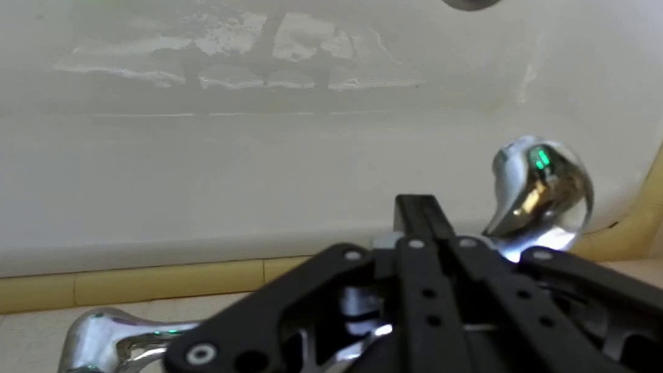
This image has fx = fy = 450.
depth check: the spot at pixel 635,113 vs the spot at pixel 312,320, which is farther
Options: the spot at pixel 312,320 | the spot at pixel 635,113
the spot at pixel 635,113
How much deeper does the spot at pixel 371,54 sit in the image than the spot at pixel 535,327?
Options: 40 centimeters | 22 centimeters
40 centimeters
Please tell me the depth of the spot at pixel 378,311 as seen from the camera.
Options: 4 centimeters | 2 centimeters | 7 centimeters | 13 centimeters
13 centimeters
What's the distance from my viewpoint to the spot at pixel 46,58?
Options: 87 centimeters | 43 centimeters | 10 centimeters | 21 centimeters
43 centimeters
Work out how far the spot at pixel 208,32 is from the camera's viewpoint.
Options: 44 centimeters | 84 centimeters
44 centimeters
